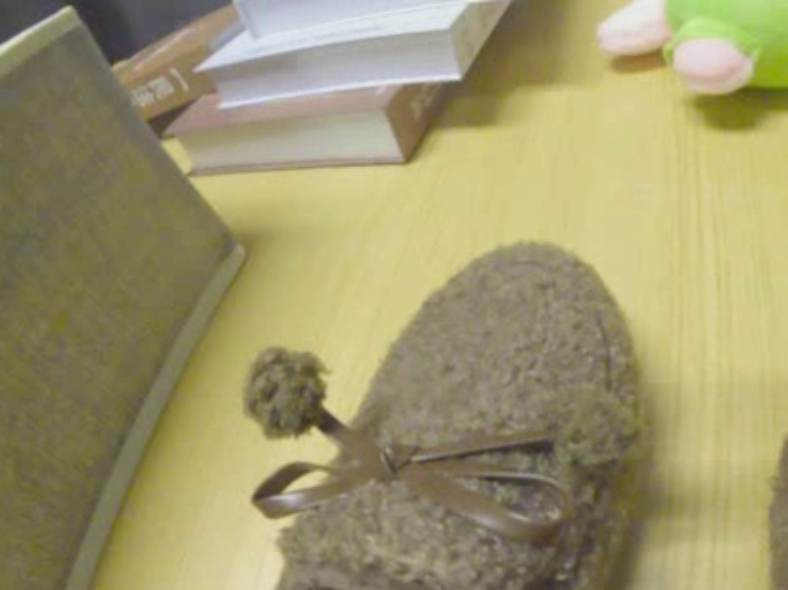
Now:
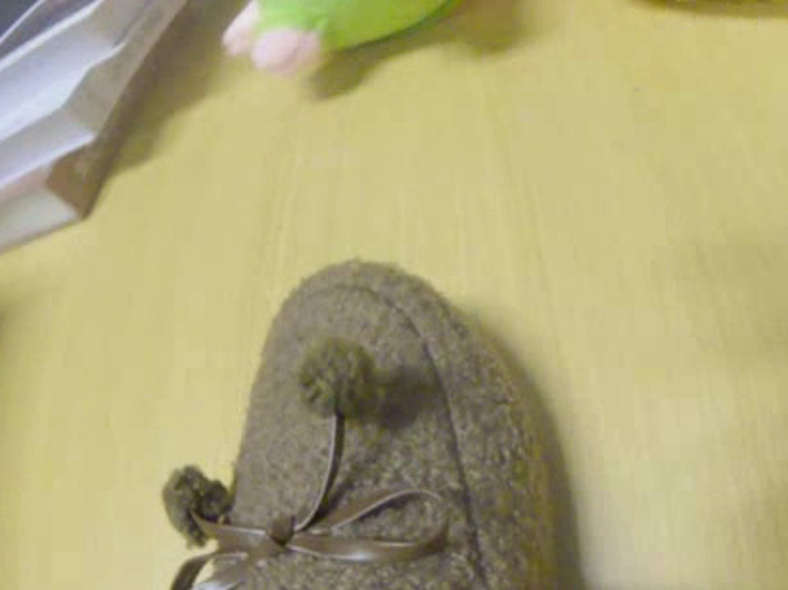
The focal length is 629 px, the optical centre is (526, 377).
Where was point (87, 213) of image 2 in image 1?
[409, 159]
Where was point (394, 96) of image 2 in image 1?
[783, 150]
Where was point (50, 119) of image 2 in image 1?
[417, 39]
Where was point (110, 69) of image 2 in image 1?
[484, 15]
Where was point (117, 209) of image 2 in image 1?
[451, 167]
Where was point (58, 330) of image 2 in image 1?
[346, 276]
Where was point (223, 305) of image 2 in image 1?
[621, 308]
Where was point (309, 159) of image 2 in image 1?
[719, 185]
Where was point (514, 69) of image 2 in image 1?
out of view
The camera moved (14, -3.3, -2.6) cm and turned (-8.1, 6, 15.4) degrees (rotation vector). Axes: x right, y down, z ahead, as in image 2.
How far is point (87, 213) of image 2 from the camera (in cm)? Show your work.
Match in image 1: (409, 159)
Lens distortion: too large to triangulate
Estimated depth ≈ 31.8 cm
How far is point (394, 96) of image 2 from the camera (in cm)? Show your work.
Match in image 1: (783, 150)
Lens distortion: too large to triangulate
Estimated depth ≈ 30.3 cm
